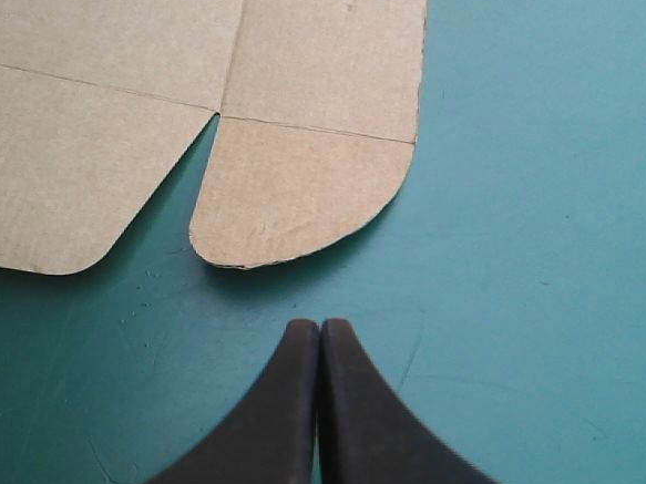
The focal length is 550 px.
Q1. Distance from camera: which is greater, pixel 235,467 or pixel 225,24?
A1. Pixel 225,24

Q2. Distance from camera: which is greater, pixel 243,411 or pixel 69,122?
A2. Pixel 69,122

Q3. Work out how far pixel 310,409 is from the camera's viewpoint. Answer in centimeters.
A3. Approx. 8.7cm

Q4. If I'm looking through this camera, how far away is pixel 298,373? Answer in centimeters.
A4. Approx. 9.4cm

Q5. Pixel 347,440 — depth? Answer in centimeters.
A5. Approx. 7.6cm

